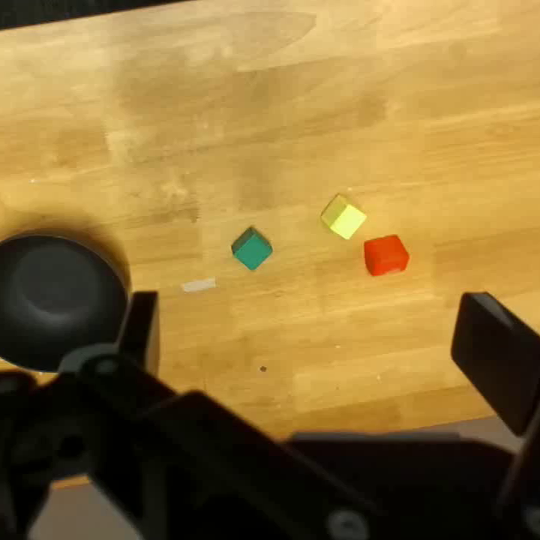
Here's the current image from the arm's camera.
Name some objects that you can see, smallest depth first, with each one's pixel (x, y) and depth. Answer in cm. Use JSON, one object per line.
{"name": "yellow cube", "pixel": [340, 215], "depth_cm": 61.2}
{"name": "green cube", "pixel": [250, 248], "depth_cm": 62.4}
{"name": "red cube", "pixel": [387, 254], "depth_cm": 64.1}

